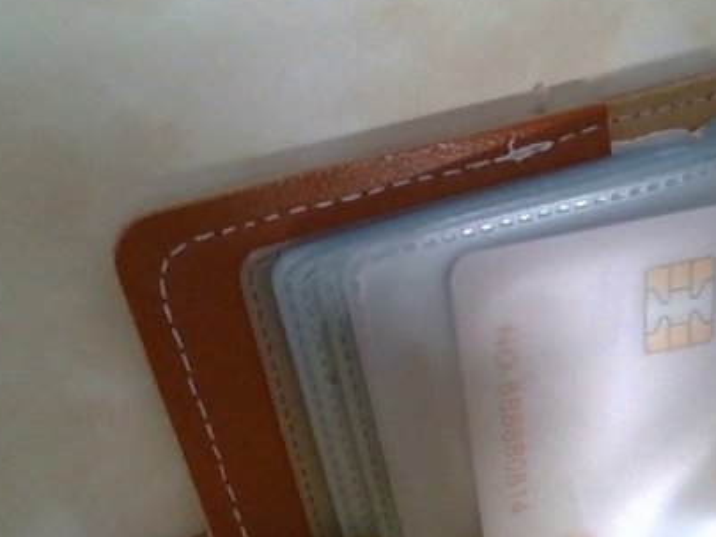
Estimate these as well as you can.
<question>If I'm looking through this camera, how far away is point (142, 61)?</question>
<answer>6.9 centimeters</answer>
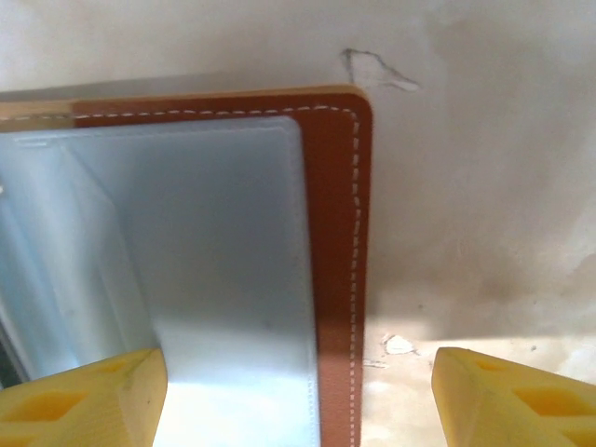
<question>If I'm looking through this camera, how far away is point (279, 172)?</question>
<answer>7.5 centimeters</answer>
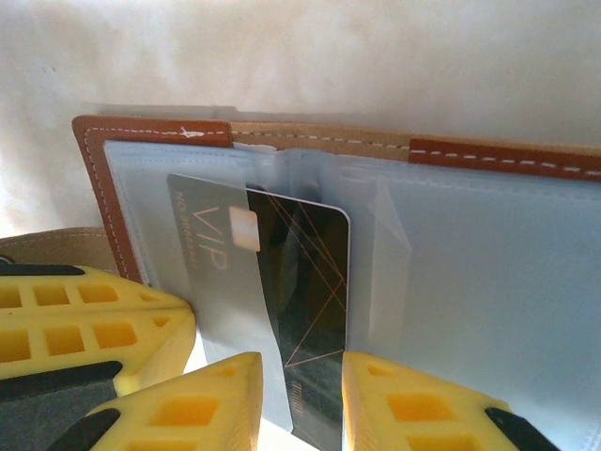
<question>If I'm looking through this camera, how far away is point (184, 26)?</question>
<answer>8.7 centimeters</answer>
